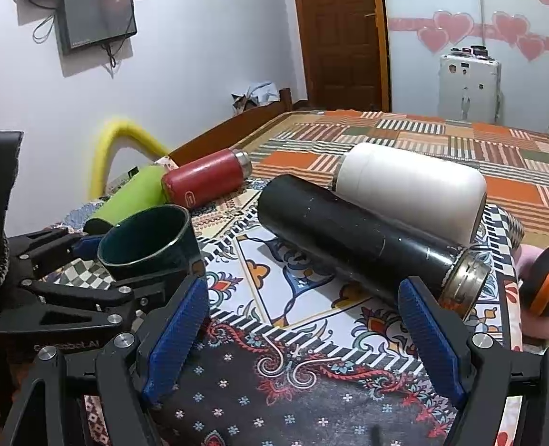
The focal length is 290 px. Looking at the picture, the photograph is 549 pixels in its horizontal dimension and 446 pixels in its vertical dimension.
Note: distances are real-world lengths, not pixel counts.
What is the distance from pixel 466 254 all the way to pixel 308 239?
10.2 cm

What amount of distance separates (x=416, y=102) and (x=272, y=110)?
910 millimetres

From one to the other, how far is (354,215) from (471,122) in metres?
0.97

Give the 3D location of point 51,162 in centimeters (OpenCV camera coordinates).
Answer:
(-79.6, -19.6, 80.3)

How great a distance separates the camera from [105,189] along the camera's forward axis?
1026 mm

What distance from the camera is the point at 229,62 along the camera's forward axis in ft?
4.84

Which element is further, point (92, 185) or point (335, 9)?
point (335, 9)

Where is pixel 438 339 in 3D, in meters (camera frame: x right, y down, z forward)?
(0.046, 0.035, 0.070)

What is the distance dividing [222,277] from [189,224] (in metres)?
0.08

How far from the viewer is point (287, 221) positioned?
0.21 metres

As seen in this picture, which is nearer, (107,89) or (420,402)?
(420,402)

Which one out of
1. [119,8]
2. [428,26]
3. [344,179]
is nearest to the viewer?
[344,179]

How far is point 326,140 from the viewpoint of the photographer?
0.85 meters

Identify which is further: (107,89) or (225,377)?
(107,89)

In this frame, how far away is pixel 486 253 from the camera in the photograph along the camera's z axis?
0.19 metres

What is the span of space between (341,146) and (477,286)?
28.60 inches

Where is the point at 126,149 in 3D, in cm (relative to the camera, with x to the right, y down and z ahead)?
(-61.7, -29.1, 108.1)

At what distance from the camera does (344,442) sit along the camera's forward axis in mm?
109

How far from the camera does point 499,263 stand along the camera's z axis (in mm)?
174

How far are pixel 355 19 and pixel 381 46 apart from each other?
0.63 m

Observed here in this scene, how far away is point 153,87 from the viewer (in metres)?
1.12

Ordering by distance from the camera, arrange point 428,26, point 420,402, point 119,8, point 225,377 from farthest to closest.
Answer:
point 428,26 → point 119,8 → point 225,377 → point 420,402

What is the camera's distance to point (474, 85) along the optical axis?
3.245ft
